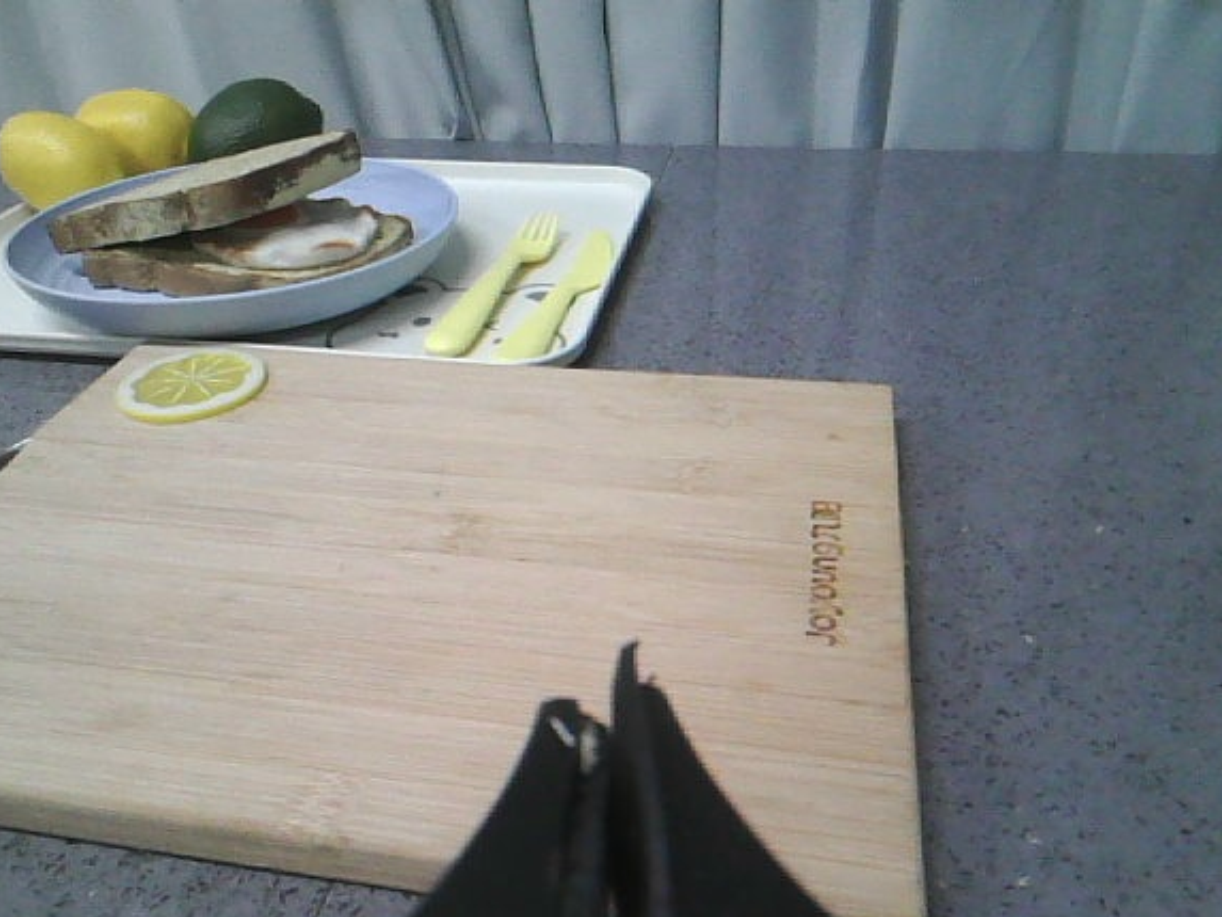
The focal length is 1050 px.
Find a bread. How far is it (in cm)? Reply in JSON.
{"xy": [212, 192], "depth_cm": 47.9}
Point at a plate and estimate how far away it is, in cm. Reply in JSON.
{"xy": [391, 186], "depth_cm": 62.3}
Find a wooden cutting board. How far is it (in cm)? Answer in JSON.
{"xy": [267, 634], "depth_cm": 31.3}
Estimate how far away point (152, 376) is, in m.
0.441
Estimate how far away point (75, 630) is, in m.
0.318
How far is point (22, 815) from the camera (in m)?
0.274
